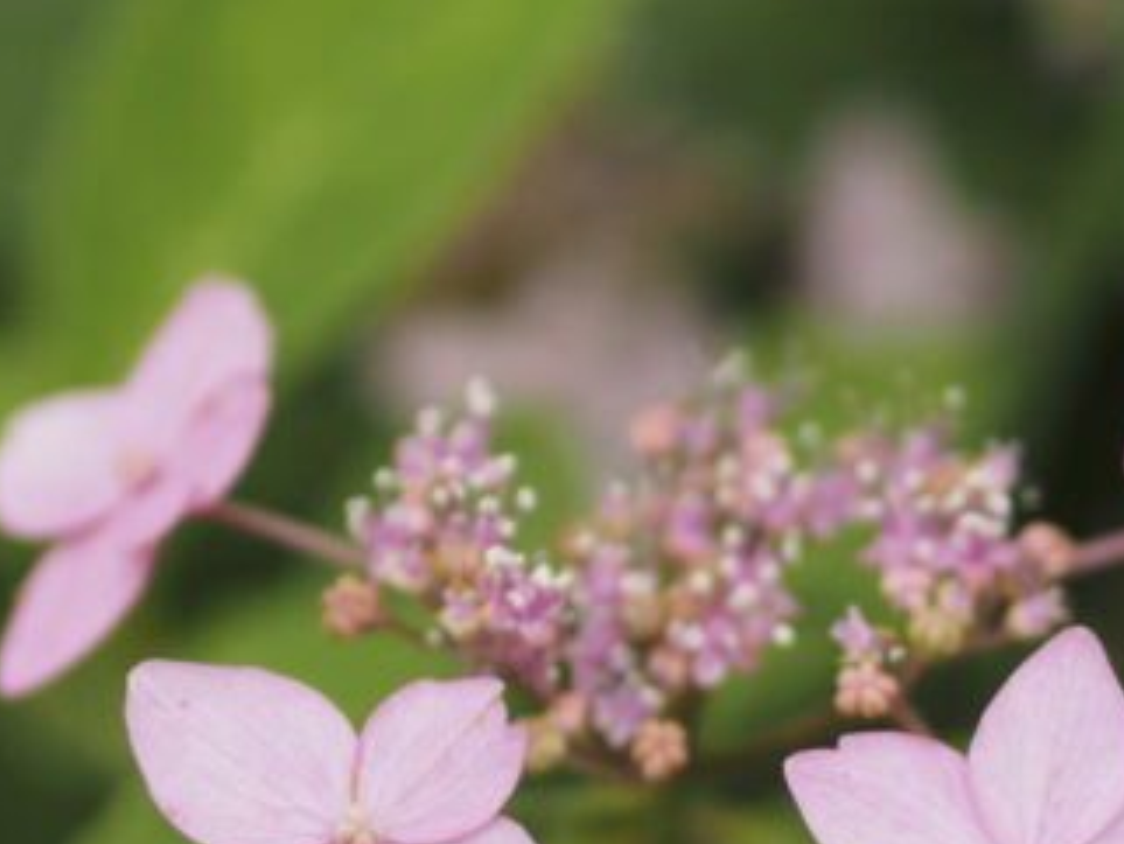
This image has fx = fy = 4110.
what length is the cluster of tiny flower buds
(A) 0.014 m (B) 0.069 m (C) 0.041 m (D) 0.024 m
C

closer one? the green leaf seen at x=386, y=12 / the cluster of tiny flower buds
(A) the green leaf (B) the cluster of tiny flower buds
B

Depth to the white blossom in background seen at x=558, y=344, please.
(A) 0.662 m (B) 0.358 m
B

